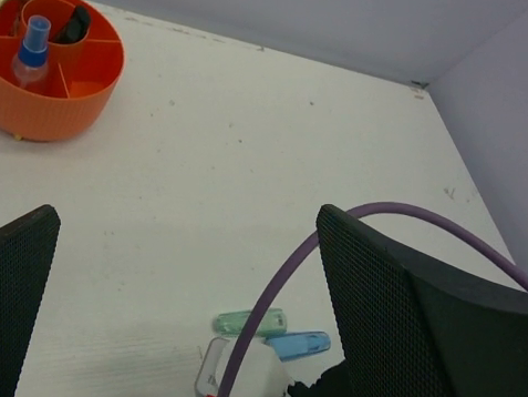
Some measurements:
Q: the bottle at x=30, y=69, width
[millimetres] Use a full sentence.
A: The width across the bottle at x=30, y=69 works out to 23 mm.
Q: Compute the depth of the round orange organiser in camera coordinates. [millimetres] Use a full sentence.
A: The camera's distance to the round orange organiser comes out to 408 mm.
